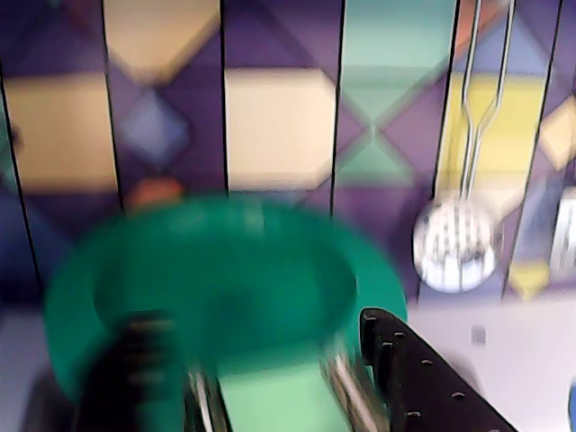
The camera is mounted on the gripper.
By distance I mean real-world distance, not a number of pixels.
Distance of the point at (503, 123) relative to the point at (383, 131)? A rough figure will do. About 3 inches
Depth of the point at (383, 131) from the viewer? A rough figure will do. About 13 inches
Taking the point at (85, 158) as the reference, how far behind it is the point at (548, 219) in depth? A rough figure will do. About 2 inches
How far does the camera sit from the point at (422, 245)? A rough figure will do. About 14 inches
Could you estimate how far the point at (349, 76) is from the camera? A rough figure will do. About 12 inches
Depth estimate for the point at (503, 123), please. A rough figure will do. About 13 inches
